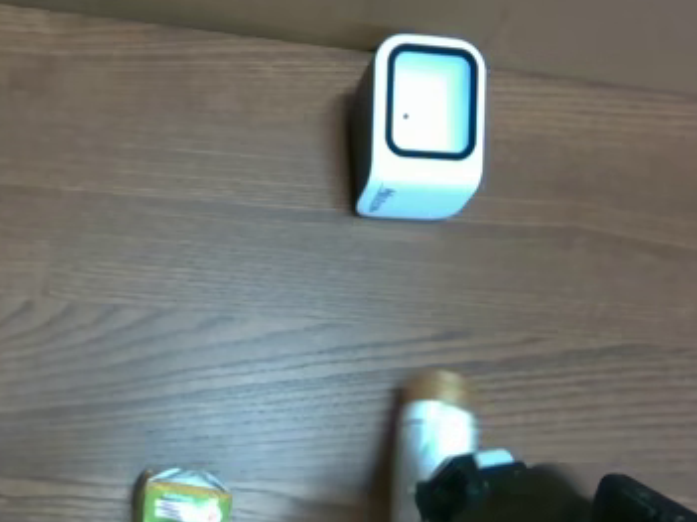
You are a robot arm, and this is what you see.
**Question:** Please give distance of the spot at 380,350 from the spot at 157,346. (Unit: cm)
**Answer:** 17.1 centimetres

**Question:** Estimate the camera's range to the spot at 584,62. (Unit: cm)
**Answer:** 64.6 centimetres

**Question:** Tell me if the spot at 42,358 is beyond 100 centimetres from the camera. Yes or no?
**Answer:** no

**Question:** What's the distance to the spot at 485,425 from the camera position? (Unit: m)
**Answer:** 0.514 metres

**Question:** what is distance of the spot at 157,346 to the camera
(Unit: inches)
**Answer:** 17.9 inches

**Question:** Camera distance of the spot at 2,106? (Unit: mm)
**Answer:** 478 millimetres

